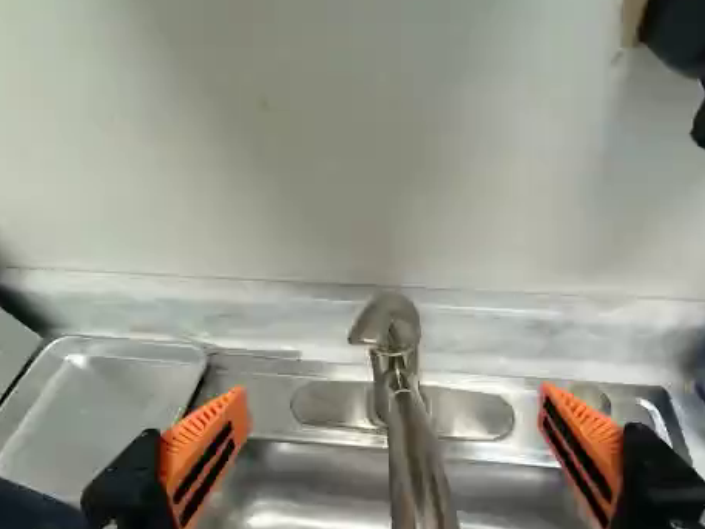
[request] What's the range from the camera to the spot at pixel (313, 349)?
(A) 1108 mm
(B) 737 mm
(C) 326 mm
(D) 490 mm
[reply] D
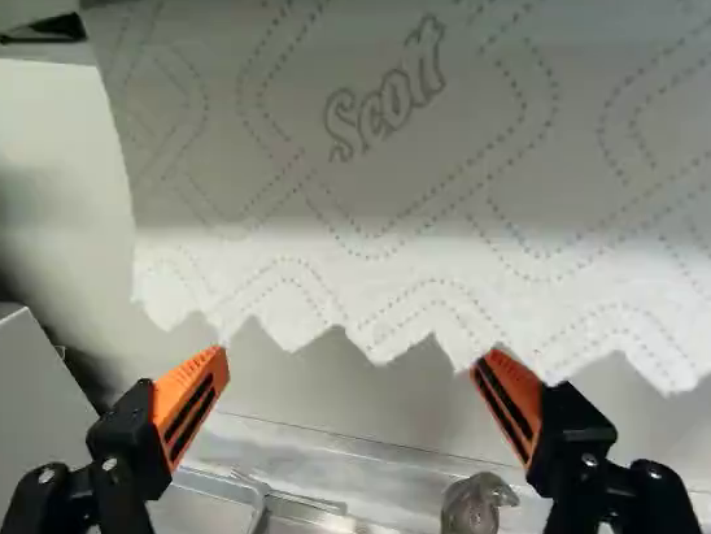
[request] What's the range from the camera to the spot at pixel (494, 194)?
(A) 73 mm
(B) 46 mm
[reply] A
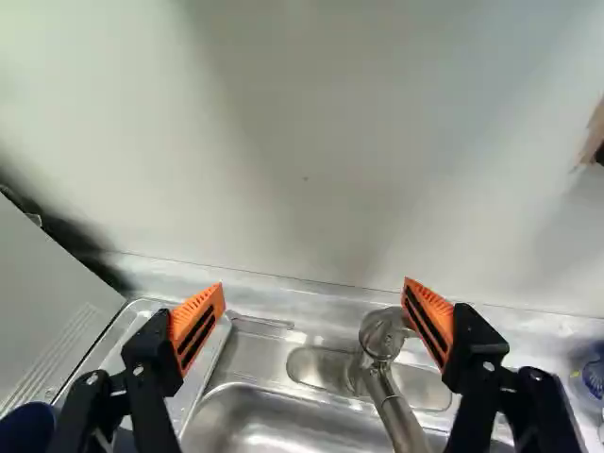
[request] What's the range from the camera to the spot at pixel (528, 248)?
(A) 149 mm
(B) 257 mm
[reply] B
